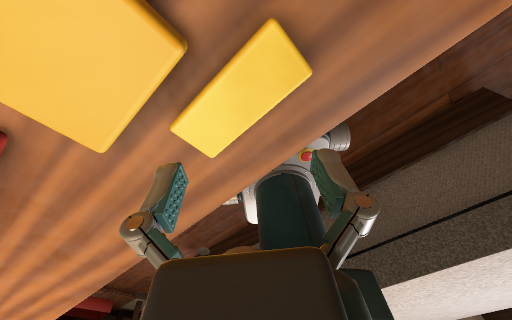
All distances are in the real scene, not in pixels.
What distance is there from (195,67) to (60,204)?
25.1cm

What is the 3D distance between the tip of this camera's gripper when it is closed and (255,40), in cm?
8.7

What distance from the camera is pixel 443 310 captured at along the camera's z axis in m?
1.073

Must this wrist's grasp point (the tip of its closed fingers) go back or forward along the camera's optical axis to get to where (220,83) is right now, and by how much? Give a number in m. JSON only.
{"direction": "forward", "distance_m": 0.040}

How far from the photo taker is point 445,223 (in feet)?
2.530

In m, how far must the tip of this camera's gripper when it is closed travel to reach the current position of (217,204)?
0.181

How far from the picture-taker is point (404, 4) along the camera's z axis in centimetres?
15.2

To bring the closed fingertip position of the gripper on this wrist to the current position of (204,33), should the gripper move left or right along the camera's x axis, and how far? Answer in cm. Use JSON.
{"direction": "left", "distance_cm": 3.3}

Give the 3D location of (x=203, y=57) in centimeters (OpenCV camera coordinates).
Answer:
(-4.1, -8.0, 16.7)

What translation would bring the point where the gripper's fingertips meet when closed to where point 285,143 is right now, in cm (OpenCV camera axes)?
(3.6, -2.0, 10.6)

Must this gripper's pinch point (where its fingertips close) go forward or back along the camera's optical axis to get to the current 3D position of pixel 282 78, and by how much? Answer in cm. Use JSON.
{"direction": "forward", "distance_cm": 4.1}

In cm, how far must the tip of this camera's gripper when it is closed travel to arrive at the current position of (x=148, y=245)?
6.1

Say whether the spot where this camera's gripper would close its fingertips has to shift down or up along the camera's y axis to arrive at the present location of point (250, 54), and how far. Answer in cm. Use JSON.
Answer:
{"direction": "up", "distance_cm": 7.6}

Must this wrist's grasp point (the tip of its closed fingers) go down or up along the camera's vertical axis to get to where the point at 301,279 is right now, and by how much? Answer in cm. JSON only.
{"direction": "down", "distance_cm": 1.6}

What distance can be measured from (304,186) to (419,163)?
28.24 inches

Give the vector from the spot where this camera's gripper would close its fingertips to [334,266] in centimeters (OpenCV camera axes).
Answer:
(3.1, 3.3, -4.8)

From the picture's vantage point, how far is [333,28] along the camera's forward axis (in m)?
0.159

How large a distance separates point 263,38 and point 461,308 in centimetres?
160.8

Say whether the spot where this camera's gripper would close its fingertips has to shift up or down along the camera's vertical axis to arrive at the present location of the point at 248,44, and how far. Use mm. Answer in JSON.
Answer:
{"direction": "up", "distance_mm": 82}

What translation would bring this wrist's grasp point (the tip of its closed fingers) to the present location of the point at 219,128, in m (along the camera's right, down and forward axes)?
(-0.027, -0.030, 0.066)
